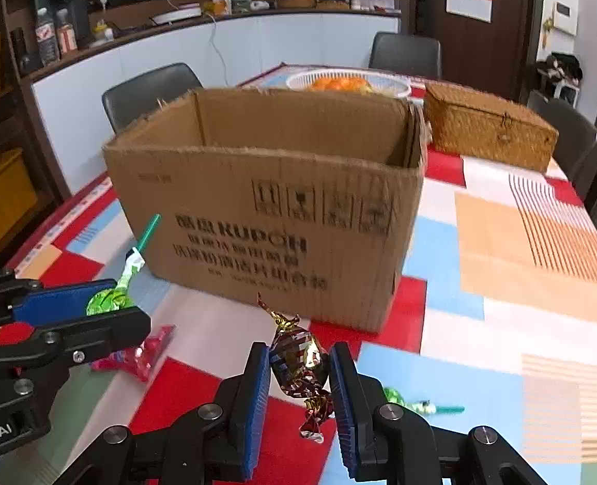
(1) For this photo, is the spot at (x=481, y=59) or the spot at (x=539, y=385) closer to the camera? Tell me briefly.
Solution: The spot at (x=539, y=385), by the look of it.
(2) Tell me the distance from the camera to the spot at (x=307, y=39). Tell me briefly.
Solution: Looks like 1.73 meters.
(3) Quick one: depth of the spot at (x=499, y=67)? Tell me briefly.
Solution: Estimated at 1.74 meters.
(4) Which is further off, the spot at (x=252, y=174) or the spot at (x=299, y=43)? Answer in a sentence.
Solution: It would be the spot at (x=299, y=43).
(5) how far apart the spot at (x=539, y=385) and the spot at (x=499, y=67)
Tell me briefly.
Solution: Estimated: 2.45 meters.
(6) What distance separates the spot at (x=302, y=21) from the camera? Tell me briefly.
Solution: 1.66 meters, roughly.
